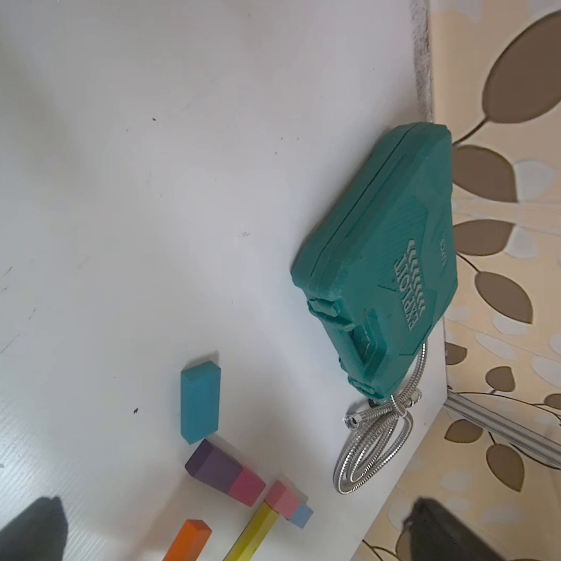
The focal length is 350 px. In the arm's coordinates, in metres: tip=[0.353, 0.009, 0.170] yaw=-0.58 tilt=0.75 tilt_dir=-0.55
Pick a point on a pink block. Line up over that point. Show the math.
Pink block: pixel (282, 497)
Where the gripper would land: (49, 319)
Gap right in the picture ≈ 0.197 m
Gap up in the picture ≈ -0.284 m
Picture right, in the arm's axes = (cos(yaw), sin(yaw)) = (cos(-0.58), sin(-0.58)) = (0.836, -0.548)
Picture up, in the arm's axes = (-sin(yaw), cos(yaw)) = (0.548, 0.836)
Move = gap right · picture right + gap up · picture up = 0.197 · (0.836, -0.548) + (-0.284) · (0.548, 0.836) = (0.009, -0.345) m
Goal = tip + move = (0.353, 0.009) + (0.009, -0.345) = (0.362, -0.336) m
Distance to move = √(0.009² + (-0.345)²) = 0.345 m
Already lined up (within 0.02 m)? 0.345 ≥ 0.02, so no
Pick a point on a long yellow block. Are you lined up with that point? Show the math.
Long yellow block: pixel (249, 540)
Where the gripper would land: (49, 319)
Gap right in the picture ≈ 0.147 m
Gap up in the picture ≈ -0.314 m
Picture right, in the arm's axes = (cos(yaw), sin(yaw)) = (cos(-0.58), sin(-0.58)) = (0.836, -0.548)
Picture up, in the arm's axes = (-sin(yaw), cos(yaw)) = (0.548, 0.836)
Move = gap right · picture right + gap up · picture up = 0.147 · (0.836, -0.548) + (-0.314) · (0.548, 0.836) = (-0.049, -0.343) m
Goal = tip + move = (0.353, 0.009) + (-0.049, -0.343) = (0.304, -0.334) m
Distance to move = √((-0.049)² + (-0.343)²) = 0.346 m
Lined up (within 0.02 m)? 0.346 ≥ 0.02, so no
